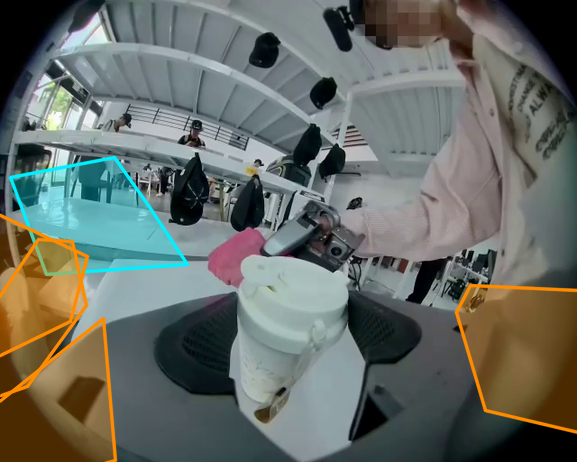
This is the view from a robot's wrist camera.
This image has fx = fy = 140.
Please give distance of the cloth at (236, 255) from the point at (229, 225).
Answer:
104.7 centimetres
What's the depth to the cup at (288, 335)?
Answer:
5.7 centimetres
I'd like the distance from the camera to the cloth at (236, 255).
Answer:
13.4 centimetres
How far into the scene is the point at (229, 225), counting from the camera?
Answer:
107.4 centimetres
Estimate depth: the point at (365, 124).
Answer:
194.9 centimetres
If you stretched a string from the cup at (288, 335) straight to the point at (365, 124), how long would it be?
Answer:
307.0 centimetres
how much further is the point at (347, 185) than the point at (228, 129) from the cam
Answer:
364.4 centimetres
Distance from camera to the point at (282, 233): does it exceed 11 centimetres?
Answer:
yes
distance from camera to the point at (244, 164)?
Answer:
55.6 centimetres
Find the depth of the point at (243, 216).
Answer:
54.7 centimetres
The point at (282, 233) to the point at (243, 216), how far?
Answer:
42.9 centimetres
